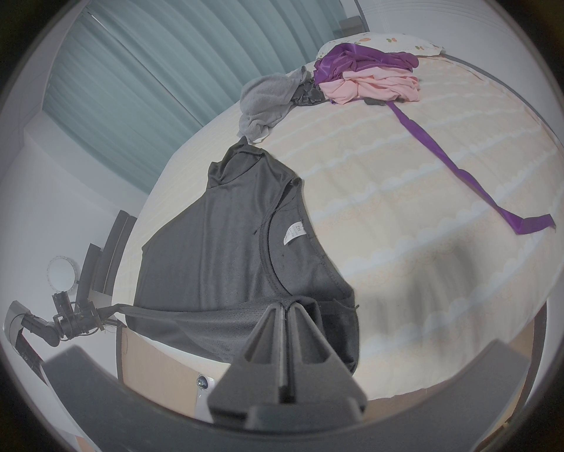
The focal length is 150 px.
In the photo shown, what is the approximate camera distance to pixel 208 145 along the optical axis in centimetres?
61.4

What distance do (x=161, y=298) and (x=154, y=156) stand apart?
2076 millimetres

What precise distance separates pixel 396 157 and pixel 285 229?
7.33 inches

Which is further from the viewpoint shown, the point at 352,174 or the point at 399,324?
the point at 352,174

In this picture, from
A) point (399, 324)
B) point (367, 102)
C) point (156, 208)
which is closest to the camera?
point (399, 324)

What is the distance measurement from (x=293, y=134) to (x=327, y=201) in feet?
0.676

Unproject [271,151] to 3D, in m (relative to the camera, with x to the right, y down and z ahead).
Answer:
(-0.021, -0.159, 0.310)

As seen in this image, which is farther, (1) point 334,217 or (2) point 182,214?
(2) point 182,214

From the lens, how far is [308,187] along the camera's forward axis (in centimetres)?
21.6

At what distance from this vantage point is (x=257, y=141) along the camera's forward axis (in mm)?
357

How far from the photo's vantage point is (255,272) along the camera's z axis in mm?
189

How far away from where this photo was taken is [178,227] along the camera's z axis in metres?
0.365

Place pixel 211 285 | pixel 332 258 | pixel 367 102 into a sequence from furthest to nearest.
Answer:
pixel 367 102, pixel 211 285, pixel 332 258

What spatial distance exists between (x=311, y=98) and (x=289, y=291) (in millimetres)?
467

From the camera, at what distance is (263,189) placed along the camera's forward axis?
0.254m

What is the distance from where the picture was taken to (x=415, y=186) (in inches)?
5.57

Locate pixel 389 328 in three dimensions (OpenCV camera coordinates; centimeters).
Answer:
(9.5, 9.0, 10.0)

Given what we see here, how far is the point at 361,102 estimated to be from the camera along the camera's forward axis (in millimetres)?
258

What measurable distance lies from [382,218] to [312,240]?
0.083 metres

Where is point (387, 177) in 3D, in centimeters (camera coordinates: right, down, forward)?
(13.5, -6.0, 16.4)

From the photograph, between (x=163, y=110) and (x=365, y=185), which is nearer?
(x=365, y=185)

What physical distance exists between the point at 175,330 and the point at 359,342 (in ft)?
0.915

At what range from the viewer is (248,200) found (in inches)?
10.28
